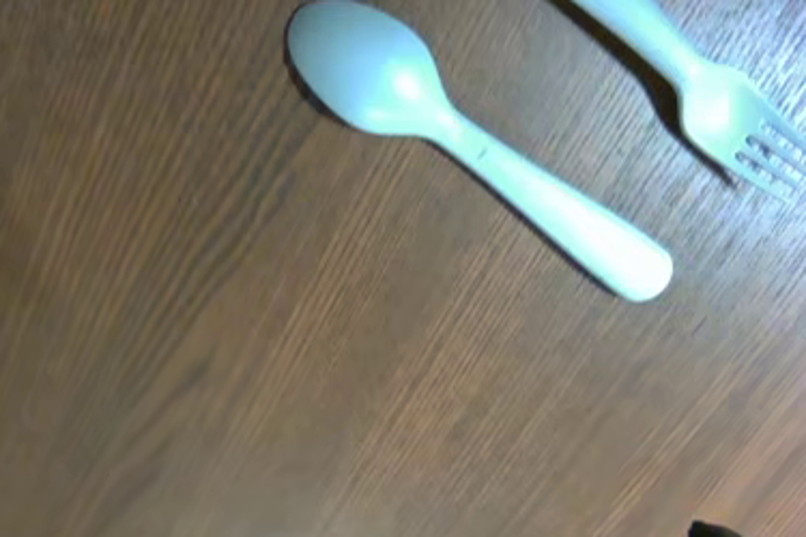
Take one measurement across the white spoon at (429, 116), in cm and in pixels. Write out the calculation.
Actual span ≈ 15.9 cm
Endpoints: (298, 11), (653, 295)
Span in pixels = √((653 − 298)² + (295 − 11)²) = 455 px
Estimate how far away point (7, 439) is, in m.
0.27
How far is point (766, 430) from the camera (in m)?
0.28
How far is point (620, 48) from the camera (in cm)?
22.7
